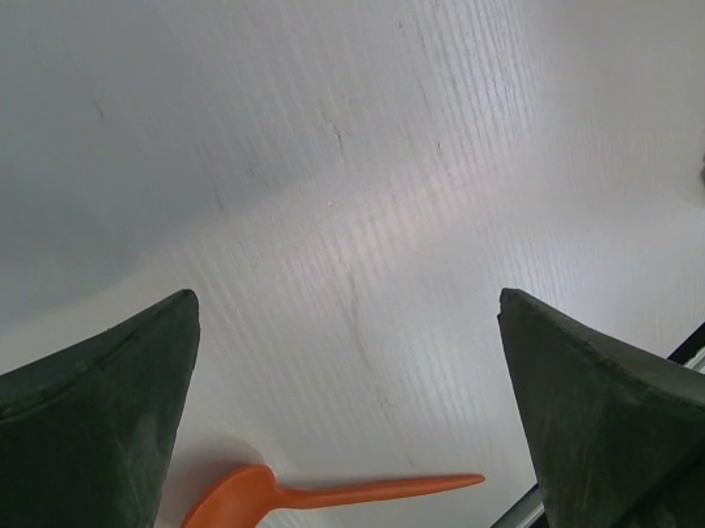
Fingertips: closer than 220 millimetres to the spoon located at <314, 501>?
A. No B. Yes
B
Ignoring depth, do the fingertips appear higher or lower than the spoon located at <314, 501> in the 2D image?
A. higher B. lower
A
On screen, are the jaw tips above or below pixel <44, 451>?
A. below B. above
B
